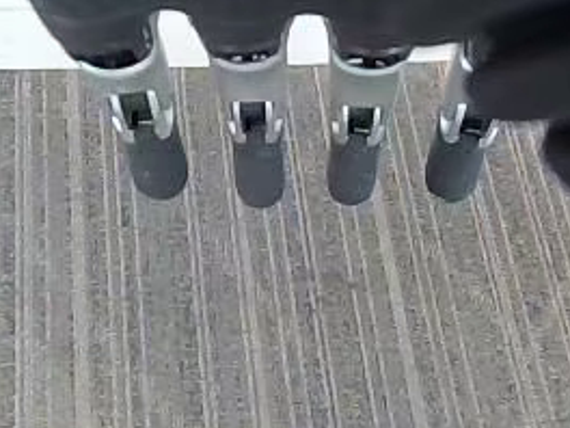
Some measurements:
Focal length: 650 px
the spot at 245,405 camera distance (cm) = 61.7
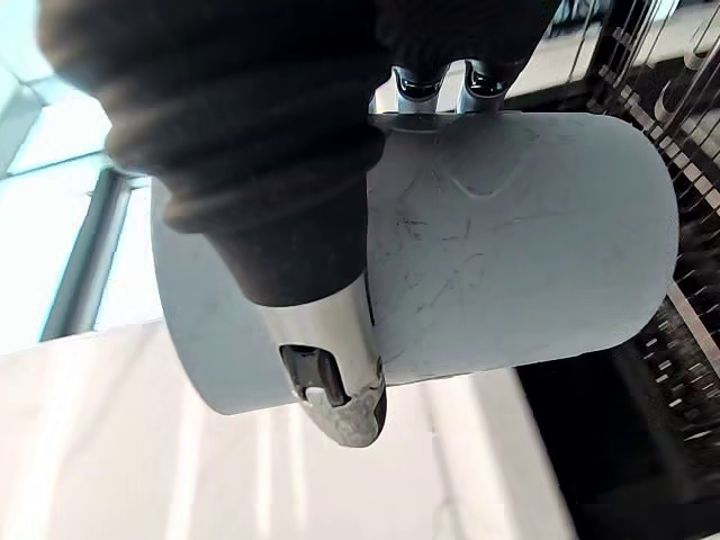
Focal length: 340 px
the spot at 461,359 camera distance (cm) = 9.0
